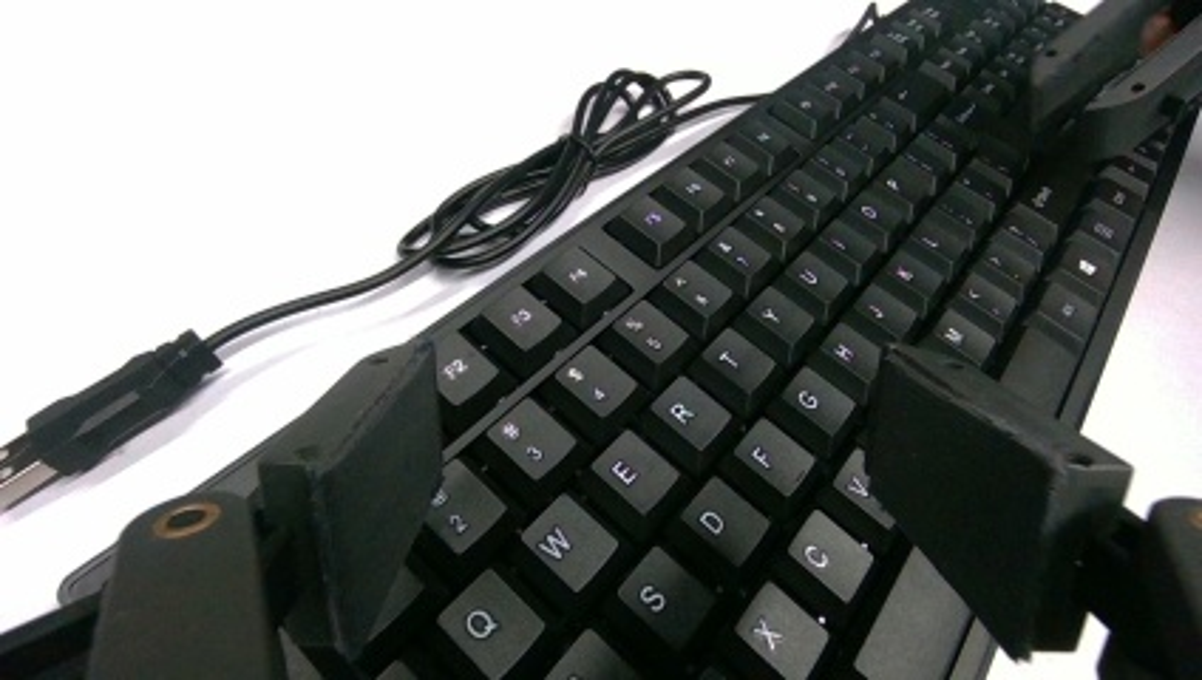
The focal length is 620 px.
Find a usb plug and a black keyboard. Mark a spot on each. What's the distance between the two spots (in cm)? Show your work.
Usb plug: at (89, 420), depth: about 12.3 cm
Black keyboard: at (661, 539), depth: about 11.8 cm
Offset in the image plane: about 11.7 cm
Depth offset = 12.3 - 11.8 = 0.5 cm
Total distance = sqrt(offset in the image plane^2 + depth offset^2) = sqrt(11.7^2 + 0.5^2) = 11.7 cm
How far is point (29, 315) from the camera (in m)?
0.14
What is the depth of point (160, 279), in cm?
15.5
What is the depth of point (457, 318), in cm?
14.0
